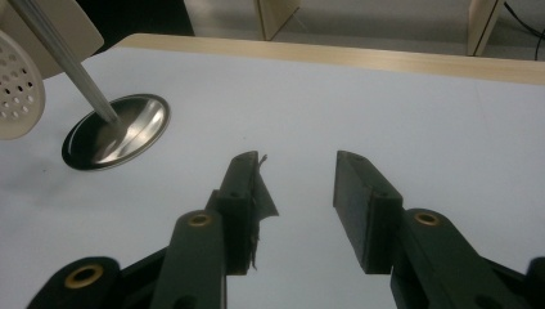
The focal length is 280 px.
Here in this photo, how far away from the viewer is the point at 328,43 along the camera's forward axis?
68.98 inches

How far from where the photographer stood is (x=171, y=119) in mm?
377

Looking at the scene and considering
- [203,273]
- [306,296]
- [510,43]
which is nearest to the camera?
[203,273]

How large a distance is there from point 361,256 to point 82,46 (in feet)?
1.329

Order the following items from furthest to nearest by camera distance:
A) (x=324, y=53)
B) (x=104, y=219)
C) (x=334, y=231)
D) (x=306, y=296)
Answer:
(x=324, y=53)
(x=104, y=219)
(x=334, y=231)
(x=306, y=296)

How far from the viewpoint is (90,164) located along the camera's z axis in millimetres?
336

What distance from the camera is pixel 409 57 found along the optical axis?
40.9 cm

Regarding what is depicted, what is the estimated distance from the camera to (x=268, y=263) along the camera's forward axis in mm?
227

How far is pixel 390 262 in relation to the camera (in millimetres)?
75

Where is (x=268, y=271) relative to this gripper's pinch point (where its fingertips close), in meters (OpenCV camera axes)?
(-0.012, 0.087, 0.111)

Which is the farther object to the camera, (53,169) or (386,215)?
(53,169)

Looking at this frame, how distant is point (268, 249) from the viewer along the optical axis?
0.235 meters

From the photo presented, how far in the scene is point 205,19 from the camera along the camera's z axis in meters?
2.349

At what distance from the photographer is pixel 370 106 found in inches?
13.06

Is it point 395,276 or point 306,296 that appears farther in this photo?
point 306,296

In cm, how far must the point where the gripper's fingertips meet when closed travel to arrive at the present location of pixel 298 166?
17.8

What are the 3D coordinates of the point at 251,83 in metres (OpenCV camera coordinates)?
(-0.030, -0.103, 0.406)

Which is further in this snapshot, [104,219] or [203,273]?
[104,219]

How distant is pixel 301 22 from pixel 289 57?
172.0 cm

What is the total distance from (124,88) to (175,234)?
1.509ft

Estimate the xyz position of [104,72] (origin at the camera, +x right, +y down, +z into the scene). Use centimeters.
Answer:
(-29.8, -14.5, 49.5)

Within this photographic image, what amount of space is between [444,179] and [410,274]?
220 mm

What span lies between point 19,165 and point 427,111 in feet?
1.659

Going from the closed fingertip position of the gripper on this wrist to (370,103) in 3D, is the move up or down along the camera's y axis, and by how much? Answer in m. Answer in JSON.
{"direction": "up", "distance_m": 0.067}

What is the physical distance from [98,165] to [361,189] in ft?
1.139

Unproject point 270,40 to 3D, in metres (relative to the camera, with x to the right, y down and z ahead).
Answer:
(-0.009, -0.769, 1.891)

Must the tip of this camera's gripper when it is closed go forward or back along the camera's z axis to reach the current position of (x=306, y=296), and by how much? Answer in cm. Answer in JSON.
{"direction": "forward", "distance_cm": 9.3}
